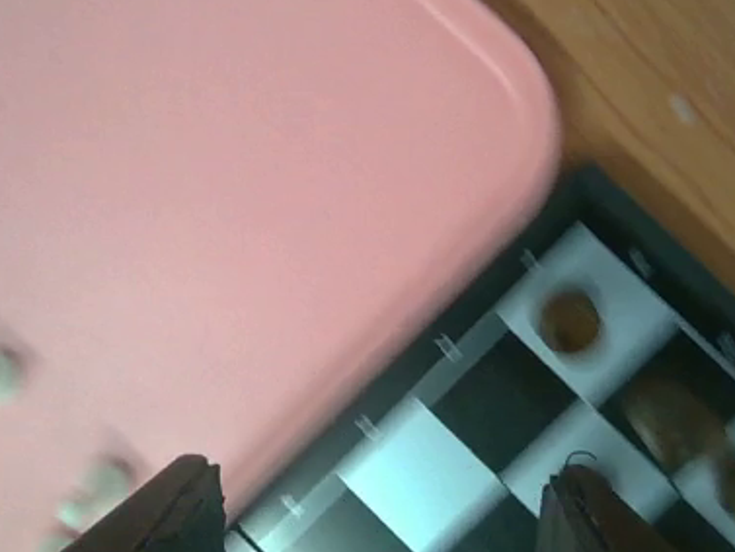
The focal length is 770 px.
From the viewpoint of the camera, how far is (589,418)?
0.204 meters

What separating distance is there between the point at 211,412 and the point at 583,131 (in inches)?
5.40

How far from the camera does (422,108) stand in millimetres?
217

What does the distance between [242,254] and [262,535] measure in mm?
80

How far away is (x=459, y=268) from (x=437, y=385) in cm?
3.2

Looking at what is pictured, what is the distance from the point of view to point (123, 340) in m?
0.236

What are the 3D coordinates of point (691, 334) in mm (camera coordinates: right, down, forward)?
(84, 15, 198)

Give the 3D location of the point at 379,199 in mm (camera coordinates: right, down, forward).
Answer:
(3, -22, 221)

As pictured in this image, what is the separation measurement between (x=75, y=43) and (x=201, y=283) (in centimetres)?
8.3

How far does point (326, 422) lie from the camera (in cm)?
21.5

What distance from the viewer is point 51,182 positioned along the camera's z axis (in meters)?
0.235

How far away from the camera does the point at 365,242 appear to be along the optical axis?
0.730 ft

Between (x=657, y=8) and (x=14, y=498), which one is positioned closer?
(x=657, y=8)

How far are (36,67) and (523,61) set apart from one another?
0.485 ft

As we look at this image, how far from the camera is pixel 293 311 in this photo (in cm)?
22.7

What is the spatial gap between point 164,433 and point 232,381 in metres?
0.027

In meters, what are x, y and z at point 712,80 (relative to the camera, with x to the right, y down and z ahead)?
(0.096, -0.054, 0.207)

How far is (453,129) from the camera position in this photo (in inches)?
8.52

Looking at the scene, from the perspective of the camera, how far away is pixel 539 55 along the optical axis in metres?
0.214

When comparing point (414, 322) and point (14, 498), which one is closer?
point (414, 322)
